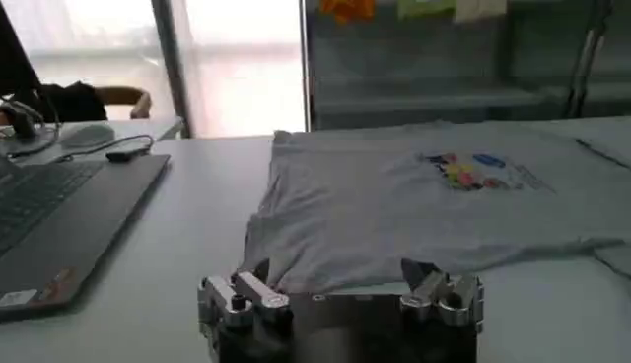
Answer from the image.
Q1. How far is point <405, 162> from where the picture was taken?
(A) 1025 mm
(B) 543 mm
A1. B

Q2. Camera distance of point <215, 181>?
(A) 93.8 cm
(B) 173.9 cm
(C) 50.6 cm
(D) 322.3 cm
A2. C

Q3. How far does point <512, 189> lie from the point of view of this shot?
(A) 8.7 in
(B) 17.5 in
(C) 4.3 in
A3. B

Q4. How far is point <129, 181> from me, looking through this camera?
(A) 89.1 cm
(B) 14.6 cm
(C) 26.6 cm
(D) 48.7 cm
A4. D

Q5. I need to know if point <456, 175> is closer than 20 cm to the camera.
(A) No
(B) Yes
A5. A

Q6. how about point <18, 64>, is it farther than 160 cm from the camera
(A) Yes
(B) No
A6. B

